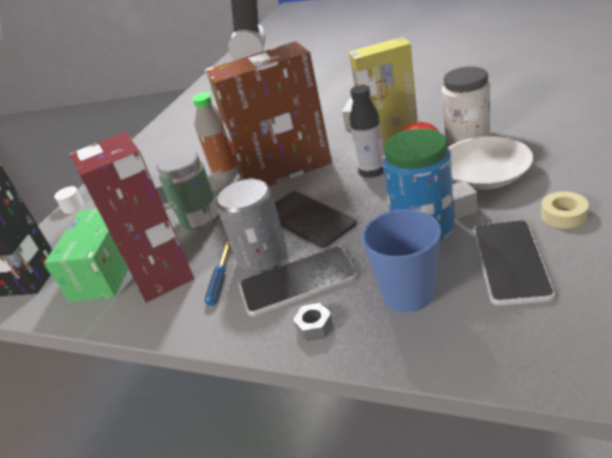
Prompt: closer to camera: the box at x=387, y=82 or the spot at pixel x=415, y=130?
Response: spot at pixel x=415, y=130

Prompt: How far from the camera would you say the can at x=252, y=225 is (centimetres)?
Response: 73

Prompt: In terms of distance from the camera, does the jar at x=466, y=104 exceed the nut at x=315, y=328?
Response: yes

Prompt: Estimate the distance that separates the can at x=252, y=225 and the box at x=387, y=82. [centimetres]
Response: 36

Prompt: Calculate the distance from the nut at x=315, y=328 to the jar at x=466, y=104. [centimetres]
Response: 45

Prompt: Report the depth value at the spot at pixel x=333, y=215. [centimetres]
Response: 84

